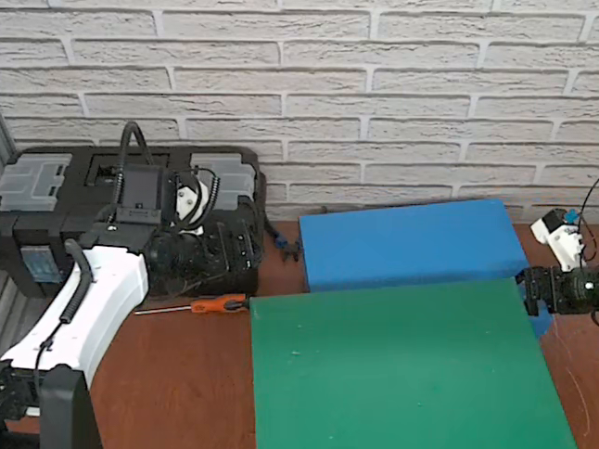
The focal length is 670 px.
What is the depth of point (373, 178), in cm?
119.6
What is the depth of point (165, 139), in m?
1.133
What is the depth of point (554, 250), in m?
0.926
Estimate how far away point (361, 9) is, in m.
0.957
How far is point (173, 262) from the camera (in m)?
0.742
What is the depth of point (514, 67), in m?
1.031
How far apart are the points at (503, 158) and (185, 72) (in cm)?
55.4
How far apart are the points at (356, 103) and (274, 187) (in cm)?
22.5
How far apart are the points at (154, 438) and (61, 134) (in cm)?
53.4
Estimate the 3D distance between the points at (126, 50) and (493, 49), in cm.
55.2
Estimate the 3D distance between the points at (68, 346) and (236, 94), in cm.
63.6
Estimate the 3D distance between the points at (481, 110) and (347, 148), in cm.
23.0
